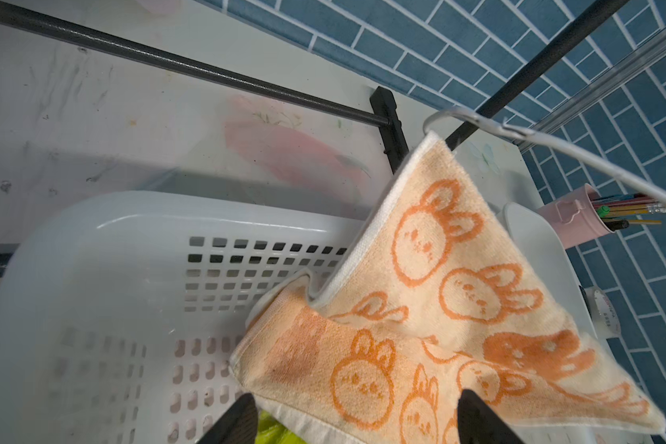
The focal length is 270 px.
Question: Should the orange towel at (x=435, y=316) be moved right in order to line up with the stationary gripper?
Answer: no

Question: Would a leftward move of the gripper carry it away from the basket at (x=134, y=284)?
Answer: no

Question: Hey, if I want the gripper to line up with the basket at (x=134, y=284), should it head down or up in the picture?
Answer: up

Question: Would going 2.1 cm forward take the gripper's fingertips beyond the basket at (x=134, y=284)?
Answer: no

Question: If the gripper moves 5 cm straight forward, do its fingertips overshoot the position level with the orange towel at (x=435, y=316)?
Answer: no

